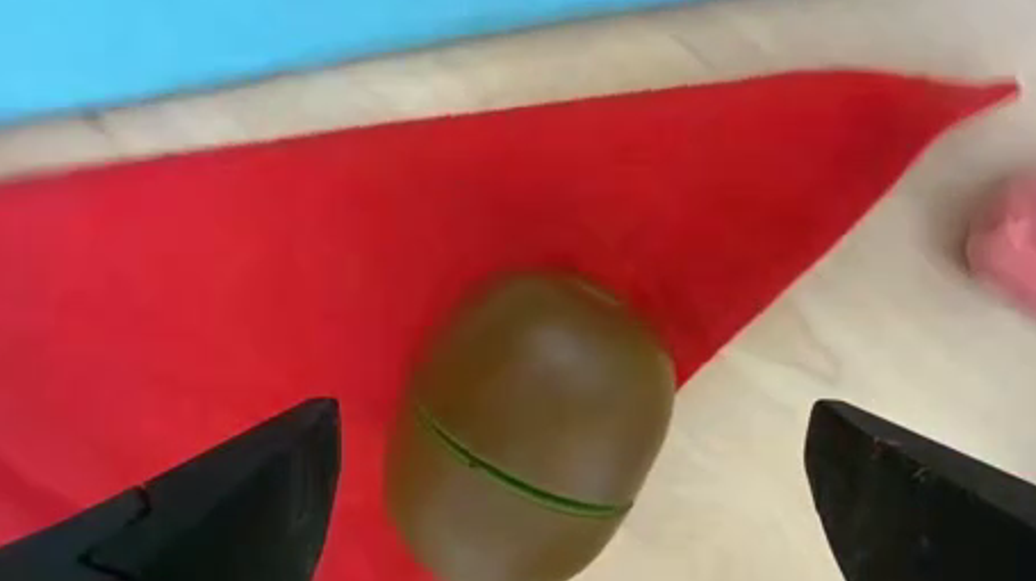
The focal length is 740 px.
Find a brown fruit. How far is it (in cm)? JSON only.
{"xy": [529, 431], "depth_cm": 12.3}
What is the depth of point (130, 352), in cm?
17.5
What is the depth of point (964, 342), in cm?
15.3
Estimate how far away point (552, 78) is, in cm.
15.0
